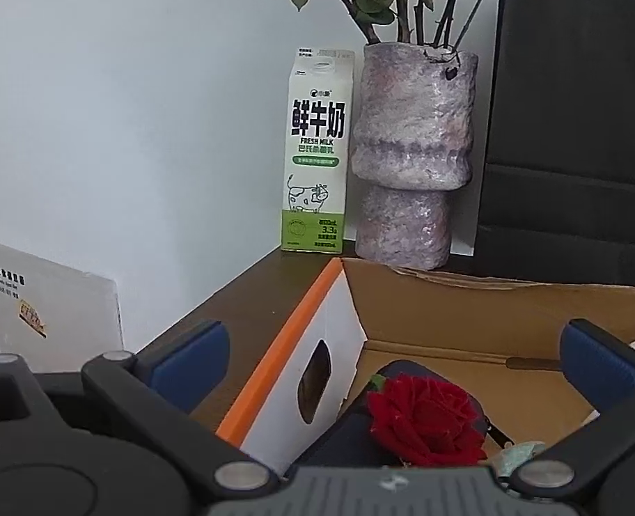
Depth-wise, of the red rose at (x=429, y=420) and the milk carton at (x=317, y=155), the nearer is the red rose.
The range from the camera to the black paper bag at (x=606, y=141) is 45 centimeters.
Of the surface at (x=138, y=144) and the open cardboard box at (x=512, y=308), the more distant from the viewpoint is the surface at (x=138, y=144).
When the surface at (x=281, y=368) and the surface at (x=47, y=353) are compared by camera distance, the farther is the surface at (x=47, y=353).
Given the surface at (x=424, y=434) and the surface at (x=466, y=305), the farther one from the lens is the surface at (x=466, y=305).
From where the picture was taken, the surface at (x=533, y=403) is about 32 centimeters away.
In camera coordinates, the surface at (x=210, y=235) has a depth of 76 centimeters.
